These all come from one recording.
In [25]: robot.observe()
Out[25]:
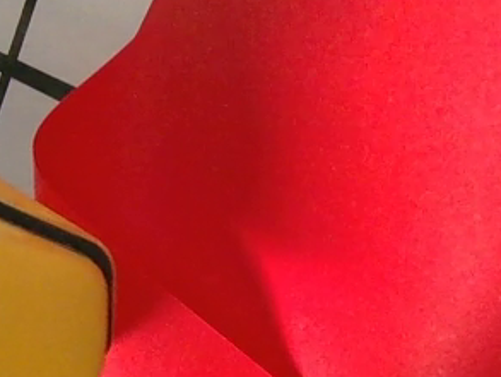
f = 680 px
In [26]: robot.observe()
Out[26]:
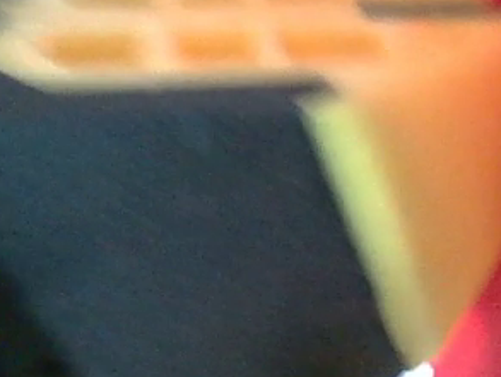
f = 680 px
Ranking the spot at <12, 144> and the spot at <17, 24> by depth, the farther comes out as the spot at <17, 24>.
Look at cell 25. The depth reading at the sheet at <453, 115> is nine centimetres.
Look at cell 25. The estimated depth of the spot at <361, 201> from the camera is nine centimetres.
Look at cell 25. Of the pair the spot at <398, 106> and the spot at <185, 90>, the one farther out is the spot at <185, 90>.
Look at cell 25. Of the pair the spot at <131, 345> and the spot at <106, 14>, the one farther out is the spot at <106, 14>.
